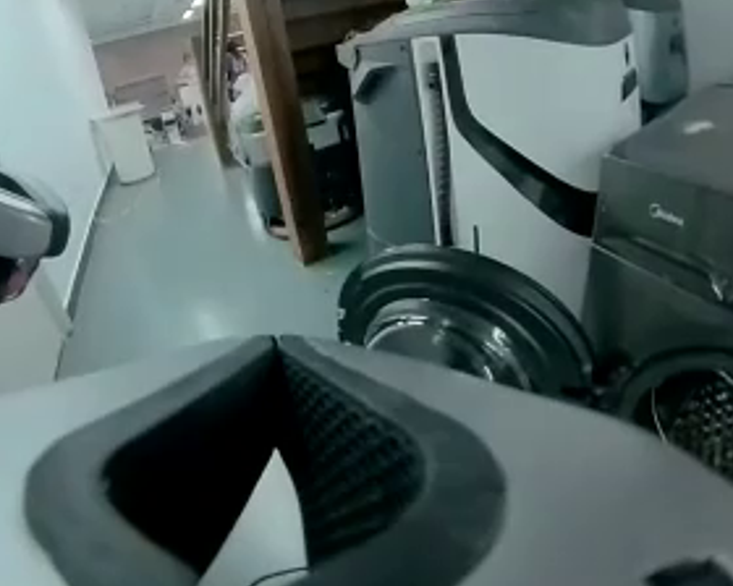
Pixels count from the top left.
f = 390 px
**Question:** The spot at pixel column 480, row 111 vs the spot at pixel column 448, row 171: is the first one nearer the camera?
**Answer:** yep

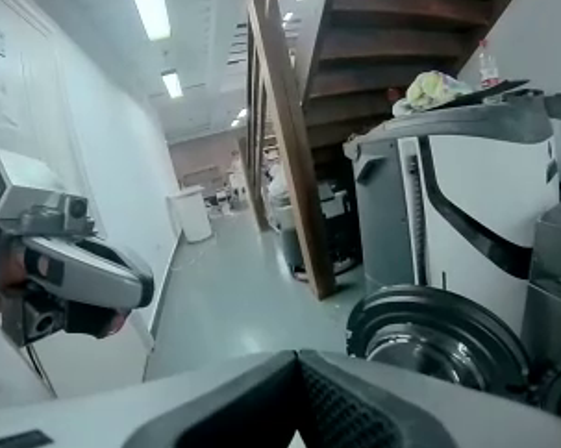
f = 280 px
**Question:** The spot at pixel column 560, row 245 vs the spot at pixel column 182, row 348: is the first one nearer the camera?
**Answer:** yep

